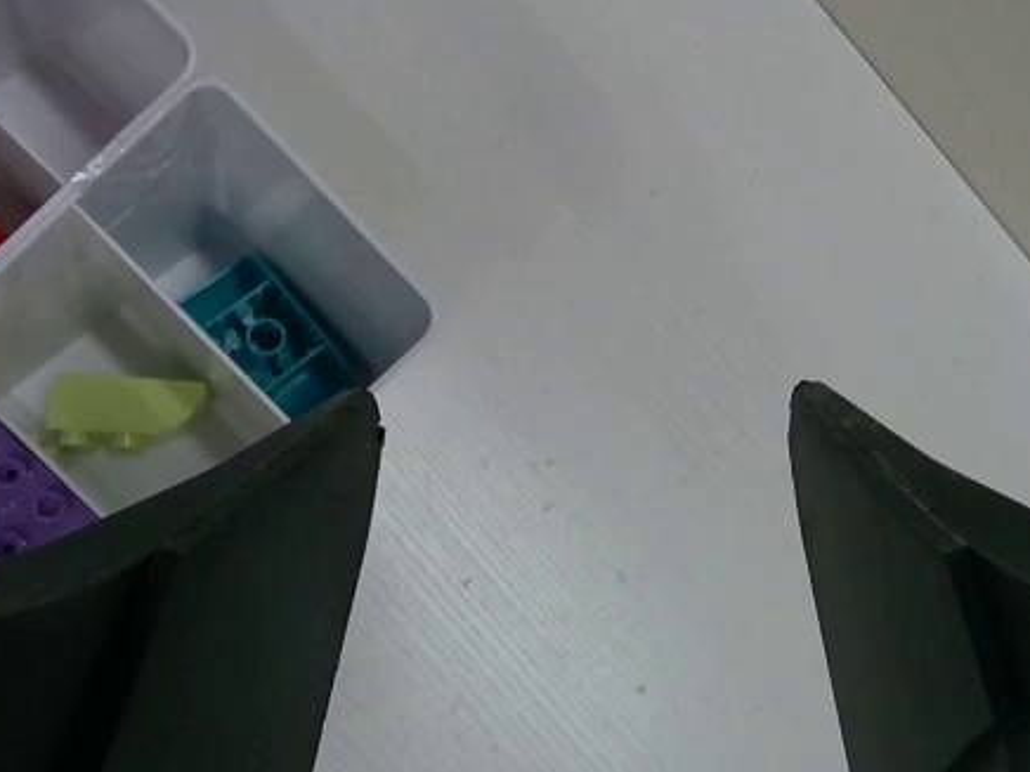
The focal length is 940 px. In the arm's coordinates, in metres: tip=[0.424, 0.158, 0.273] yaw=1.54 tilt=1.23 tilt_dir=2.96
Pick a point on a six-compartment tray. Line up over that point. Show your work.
Six-compartment tray: pixel (36, 90)
Where the gripper would land: (366, 526)
Gap right in the image ≈ -0.139 m
Gap up in the image ≈ 0.160 m
Image right, in the arm's axes = (cos(yaw), sin(yaw)) = (cos(1.54), sin(1.54)) = (0.031, 1.000)
Image up, in the arm's axes = (-sin(yaw), cos(yaw)) = (-1.000, 0.031)
Move = gap right · image right + gap up · image up = -0.139 · (0.031, 1.000) + 0.160 · (-1.000, 0.031) = (-0.164, -0.134) m
Goal = tip + move = (0.424, 0.158) + (-0.164, -0.134) = (0.260, 0.024) m
Length of the move = √((-0.164)² + (-0.134)²) = 0.212 m
Lined up before moving (within 0.02 m)? 0.212 ≥ 0.02, so no
